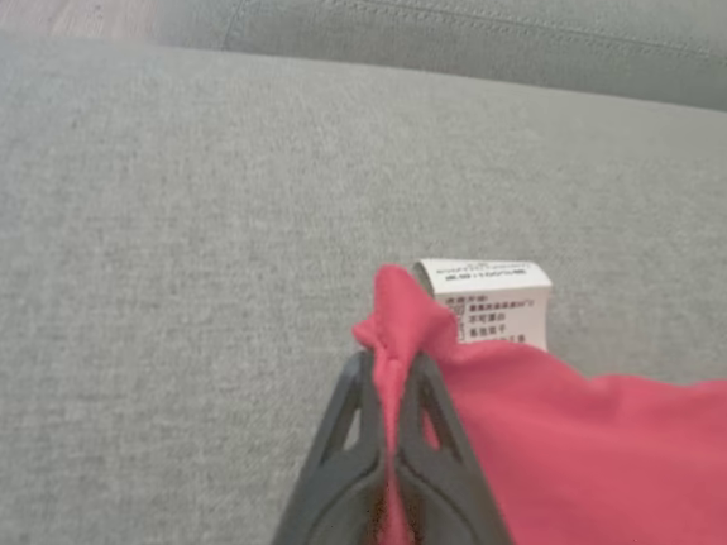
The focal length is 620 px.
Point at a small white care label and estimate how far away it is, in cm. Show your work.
Location: (491, 300)
Edges: (479, 340), (484, 260)
Size in pixels = sqrt((484 - 479)^2 + (340 - 260)^2) = 80 px
Physical size: about 1.9 cm
Depth = focal length * physical size / size in pixels = 620 * 1.9 / 80 = 14.7 cm
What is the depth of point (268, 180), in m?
0.176
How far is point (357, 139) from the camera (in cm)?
20.0
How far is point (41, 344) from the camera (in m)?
0.124
